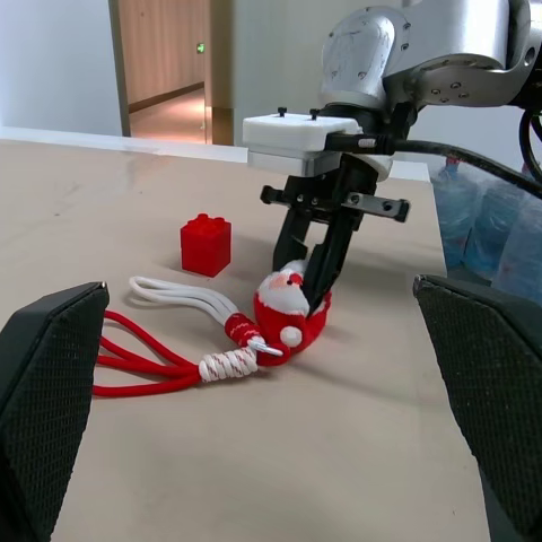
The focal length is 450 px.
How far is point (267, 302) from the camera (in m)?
0.260
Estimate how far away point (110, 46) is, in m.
1.058
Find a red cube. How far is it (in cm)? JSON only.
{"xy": [204, 236], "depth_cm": 33.6}
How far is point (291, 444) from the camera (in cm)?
21.0
